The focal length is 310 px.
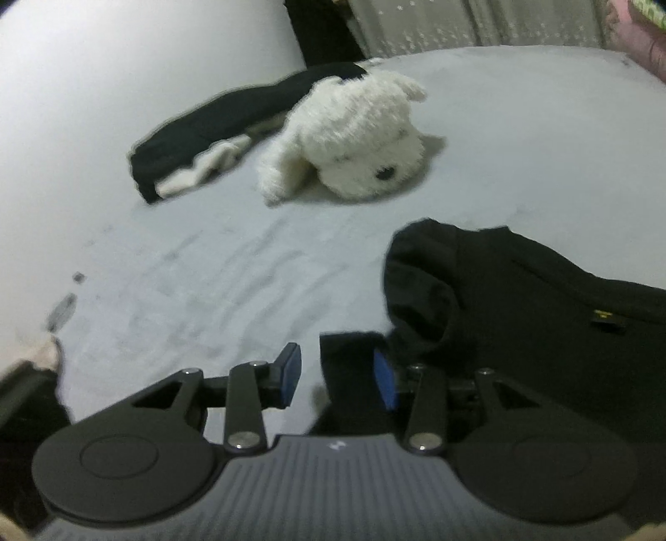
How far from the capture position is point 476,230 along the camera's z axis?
220mm

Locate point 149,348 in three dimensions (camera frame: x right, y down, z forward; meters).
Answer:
(-0.195, 0.075, 0.275)

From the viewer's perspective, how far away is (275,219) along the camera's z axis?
35.0cm

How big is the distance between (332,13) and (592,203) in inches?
92.35

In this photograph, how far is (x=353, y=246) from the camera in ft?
0.87

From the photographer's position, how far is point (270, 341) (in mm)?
223

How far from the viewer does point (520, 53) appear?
597mm

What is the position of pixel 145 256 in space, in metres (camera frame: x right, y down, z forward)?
(-0.327, -0.035, 0.459)

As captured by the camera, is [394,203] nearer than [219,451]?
No

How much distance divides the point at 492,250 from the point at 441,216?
7.4cm

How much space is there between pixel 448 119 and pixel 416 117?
0.199ft

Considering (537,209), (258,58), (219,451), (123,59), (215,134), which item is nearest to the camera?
(219,451)

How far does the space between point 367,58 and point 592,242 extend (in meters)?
2.39

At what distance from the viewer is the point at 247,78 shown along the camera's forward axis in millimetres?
1616

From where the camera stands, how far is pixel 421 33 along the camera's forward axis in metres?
1.53

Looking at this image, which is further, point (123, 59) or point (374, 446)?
point (123, 59)

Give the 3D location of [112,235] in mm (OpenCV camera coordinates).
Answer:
(-642, -119, 717)

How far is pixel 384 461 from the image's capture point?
0.164 feet

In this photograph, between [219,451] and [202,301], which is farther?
[202,301]

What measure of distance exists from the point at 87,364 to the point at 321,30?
7.628ft

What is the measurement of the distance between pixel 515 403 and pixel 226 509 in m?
0.08

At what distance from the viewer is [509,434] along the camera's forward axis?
0.05m

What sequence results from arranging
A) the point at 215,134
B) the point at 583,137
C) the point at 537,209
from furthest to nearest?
1. the point at 215,134
2. the point at 583,137
3. the point at 537,209
